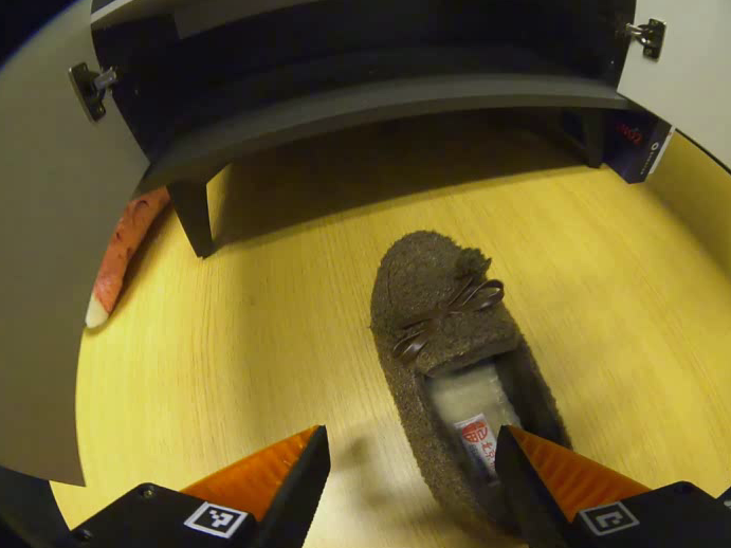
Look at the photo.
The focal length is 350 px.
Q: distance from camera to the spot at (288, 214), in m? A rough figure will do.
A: about 0.34 m
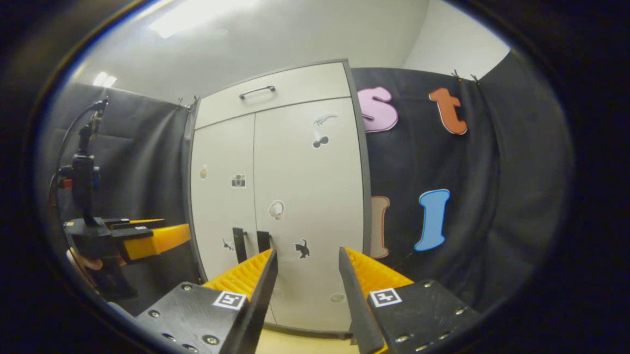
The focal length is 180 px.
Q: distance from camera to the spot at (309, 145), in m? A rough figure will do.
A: about 0.38 m
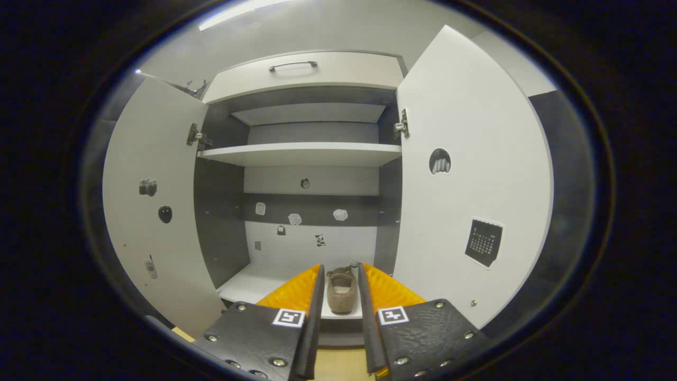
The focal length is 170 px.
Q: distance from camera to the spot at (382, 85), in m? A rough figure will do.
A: about 0.28 m
